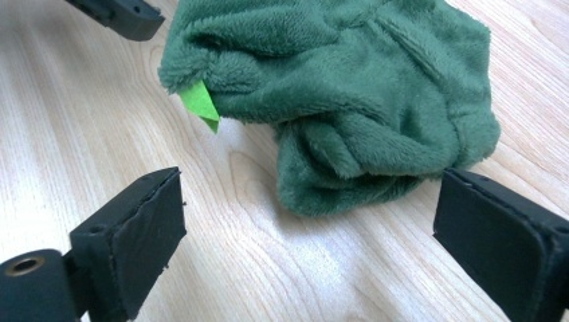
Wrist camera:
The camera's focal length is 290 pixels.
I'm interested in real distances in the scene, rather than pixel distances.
how far is it the spot at (330, 223) to the spot at (279, 93) -> Approx. 0.070 meters
What distance separates the spot at (330, 223) from the camera? -> Approx. 0.142 meters
What is the distance between the camera and the spot at (256, 262)? -> Approx. 0.134 meters
Give the depth of the spot at (279, 93) relative to the camera. -> Approx. 0.107 meters
How far is the spot at (244, 149) from me, looking through this camera? -> Approx. 0.160 meters
Measure the straight-line distance from the spot at (236, 75) to the spot at (256, 262). -> Approx. 0.082 meters
